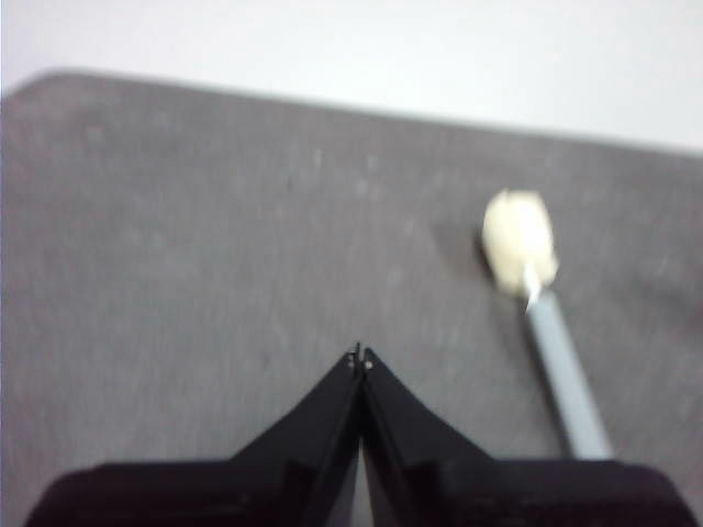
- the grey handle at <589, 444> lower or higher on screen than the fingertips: lower
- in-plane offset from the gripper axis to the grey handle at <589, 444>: 12.3 cm to the right and 11.6 cm down
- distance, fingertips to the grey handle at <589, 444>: 20.5 cm
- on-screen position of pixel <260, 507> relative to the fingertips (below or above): below
